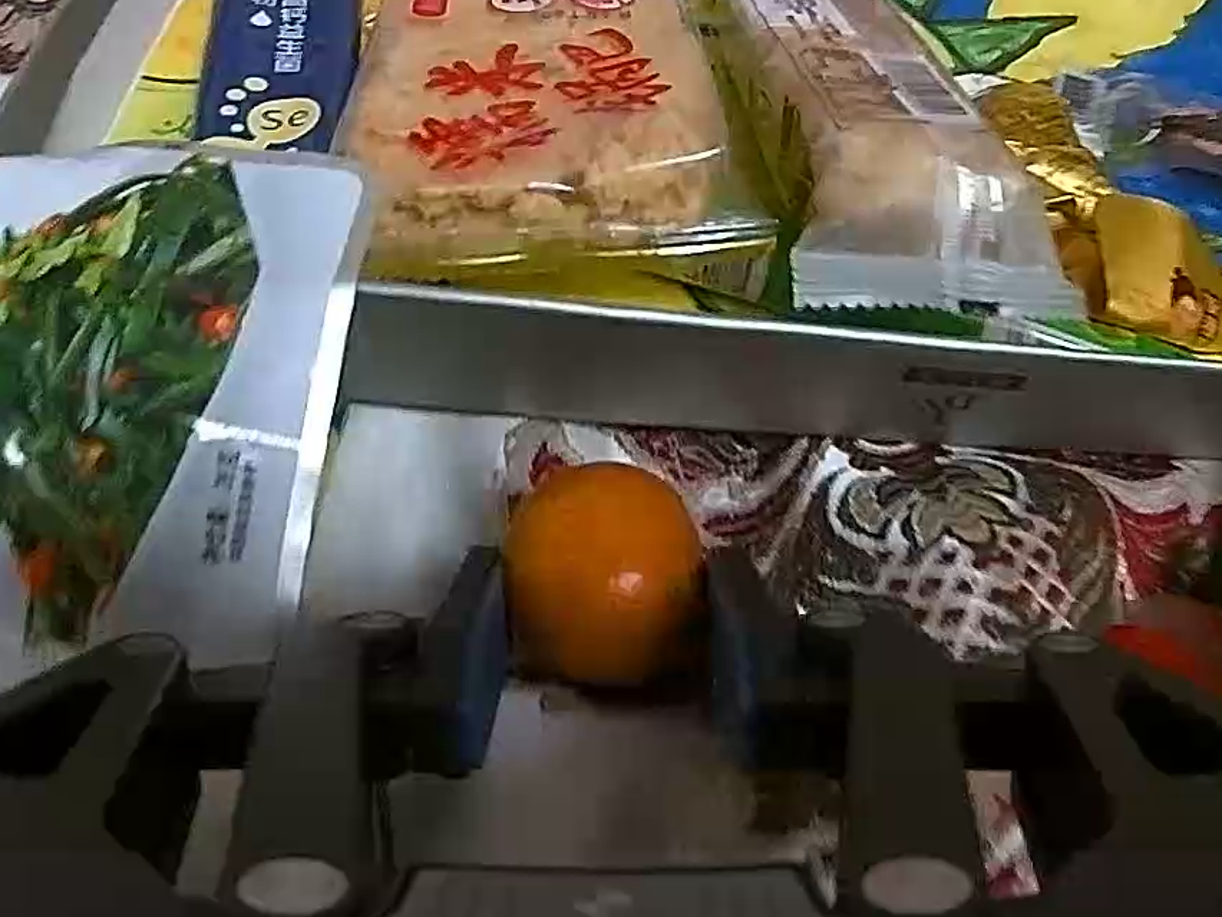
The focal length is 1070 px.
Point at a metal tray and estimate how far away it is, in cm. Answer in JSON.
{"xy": [449, 350], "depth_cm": 17.6}
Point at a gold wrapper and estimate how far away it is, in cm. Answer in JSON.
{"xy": [1166, 286], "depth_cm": 20.8}
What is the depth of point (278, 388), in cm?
15.0
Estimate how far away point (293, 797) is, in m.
0.071
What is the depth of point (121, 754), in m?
0.072
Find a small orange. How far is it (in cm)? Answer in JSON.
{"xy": [600, 551], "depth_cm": 13.7}
